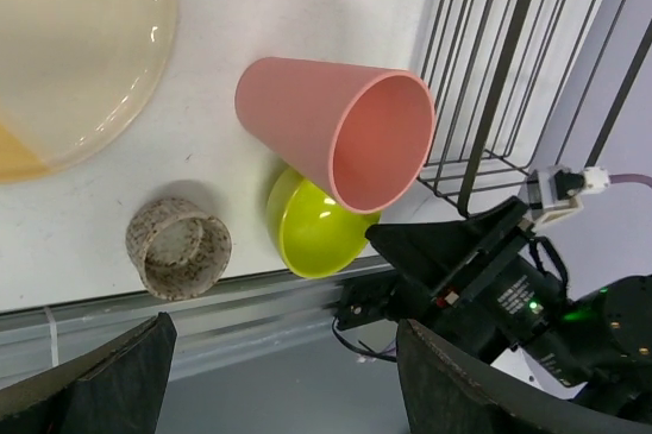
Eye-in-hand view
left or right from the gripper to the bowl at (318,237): right
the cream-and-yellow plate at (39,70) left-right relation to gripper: left
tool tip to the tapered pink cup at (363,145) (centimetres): 21.9
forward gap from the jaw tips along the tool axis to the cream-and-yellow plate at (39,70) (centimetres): 16.7
